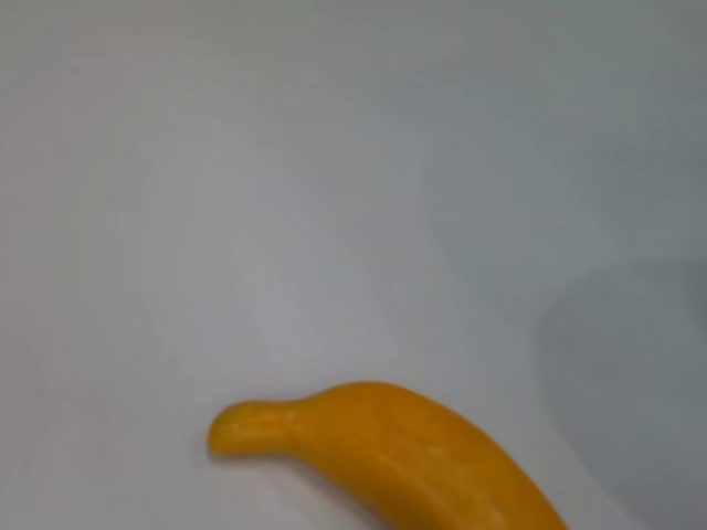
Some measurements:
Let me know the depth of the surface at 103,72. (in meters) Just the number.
0.305
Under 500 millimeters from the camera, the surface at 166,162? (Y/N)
Y
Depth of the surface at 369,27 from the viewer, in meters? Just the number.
0.374
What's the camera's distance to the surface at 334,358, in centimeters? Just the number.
22.4
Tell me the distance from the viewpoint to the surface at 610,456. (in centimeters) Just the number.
21.7
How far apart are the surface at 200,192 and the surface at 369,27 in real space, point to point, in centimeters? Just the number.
16.4
